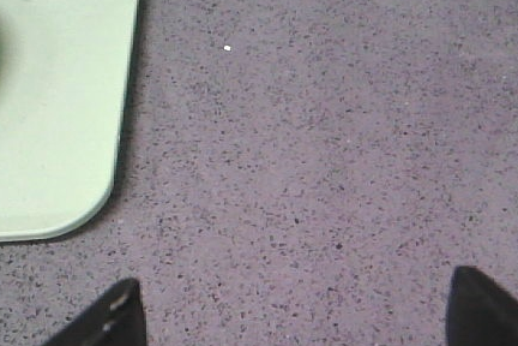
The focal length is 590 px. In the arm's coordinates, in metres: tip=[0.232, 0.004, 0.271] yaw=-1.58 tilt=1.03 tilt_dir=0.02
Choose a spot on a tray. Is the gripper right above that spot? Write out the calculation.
Tray: at (43, 121)
Going straight down, the gripper lands: below the image
Offset right in the image ≈ -0.164 m
Offset up in the image ≈ 0.194 m
Image right, in the arm's axes = (cos(yaw), sin(yaw)) = (cos(-1.58), sin(-1.58)) = (-0.009, -1.000)
Image up, in the arm's axes = (-sin(yaw), cos(yaw)) = (1.000, -0.009)
Move = offset right * image right + offset up * image up = -0.164 * (-0.009, -1.000) + 0.194 * (1.000, -0.009) = (0.195, 0.162) m
New position = tip + move = (0.232, 0.004) + (0.195, 0.162) = (0.427, 0.166) m
Distance to move = sqrt(0.195^2 + 0.162^2) = 0.254 m
Lined up (within 0.02 m)? 0.254 >= 0.02, so no
